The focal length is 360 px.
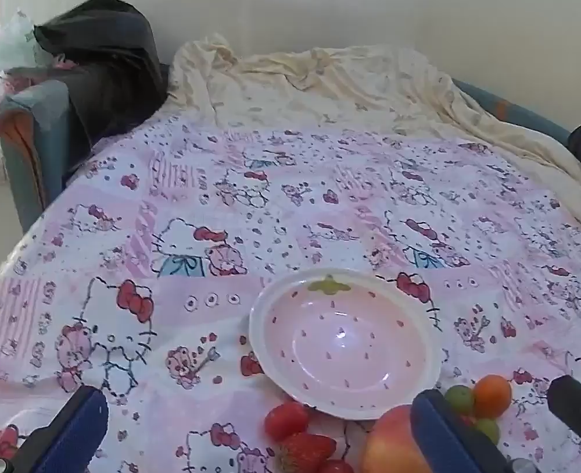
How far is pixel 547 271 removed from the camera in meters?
0.492

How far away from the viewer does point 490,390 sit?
0.909 ft

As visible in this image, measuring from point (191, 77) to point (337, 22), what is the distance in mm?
752

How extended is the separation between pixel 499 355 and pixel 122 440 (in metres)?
0.397

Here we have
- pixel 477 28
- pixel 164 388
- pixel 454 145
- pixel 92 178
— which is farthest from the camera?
pixel 477 28

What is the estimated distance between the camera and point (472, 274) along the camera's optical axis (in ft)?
1.500

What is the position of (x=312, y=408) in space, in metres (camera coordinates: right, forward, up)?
(0.021, 0.276, -0.142)

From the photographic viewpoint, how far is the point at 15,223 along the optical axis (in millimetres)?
637

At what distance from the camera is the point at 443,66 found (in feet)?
4.847

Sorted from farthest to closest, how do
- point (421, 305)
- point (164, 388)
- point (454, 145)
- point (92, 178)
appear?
point (454, 145) → point (92, 178) → point (421, 305) → point (164, 388)

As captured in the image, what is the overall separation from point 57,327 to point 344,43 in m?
1.658

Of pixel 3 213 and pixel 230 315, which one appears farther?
pixel 3 213

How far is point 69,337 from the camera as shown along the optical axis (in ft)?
0.920

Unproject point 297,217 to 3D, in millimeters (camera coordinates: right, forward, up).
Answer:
(10, 544, 29)

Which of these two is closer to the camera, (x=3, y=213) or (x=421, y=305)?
(x=421, y=305)

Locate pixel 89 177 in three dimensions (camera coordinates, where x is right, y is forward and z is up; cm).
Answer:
(-28.2, 45.1, 9.3)

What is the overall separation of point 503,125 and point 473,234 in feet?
2.441

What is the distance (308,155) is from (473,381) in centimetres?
56.0

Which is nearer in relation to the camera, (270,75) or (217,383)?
(217,383)

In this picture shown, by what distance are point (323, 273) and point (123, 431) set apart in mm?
276

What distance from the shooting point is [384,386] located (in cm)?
31.7

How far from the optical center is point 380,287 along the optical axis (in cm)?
41.1

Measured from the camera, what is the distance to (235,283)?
38.4cm
